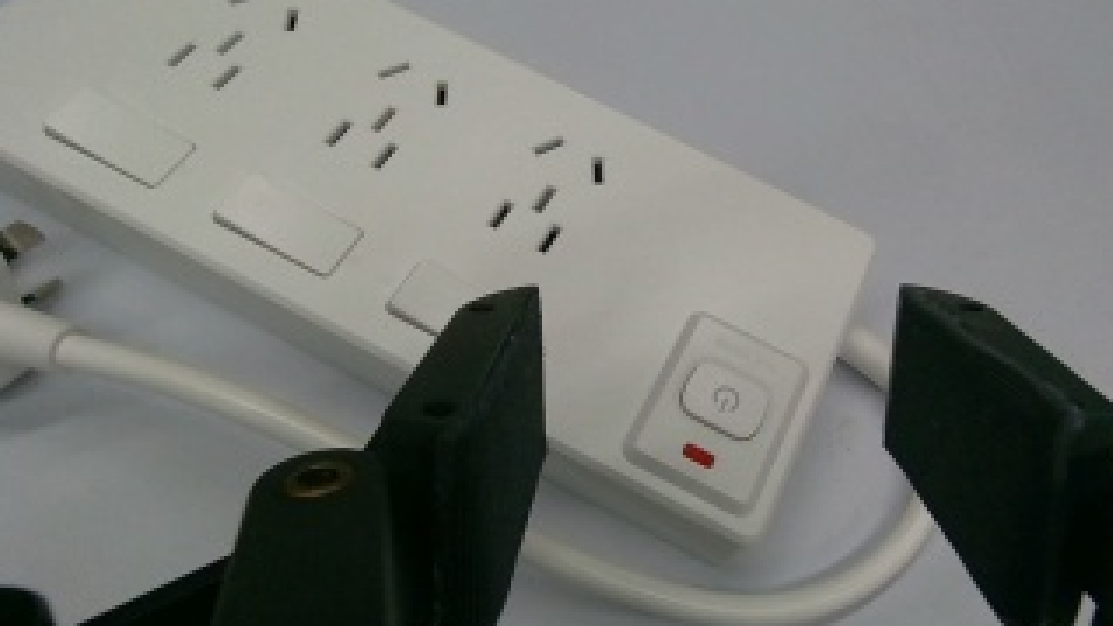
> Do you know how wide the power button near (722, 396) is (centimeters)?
1.8 centimeters
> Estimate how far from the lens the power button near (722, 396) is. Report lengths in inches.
6.3 inches
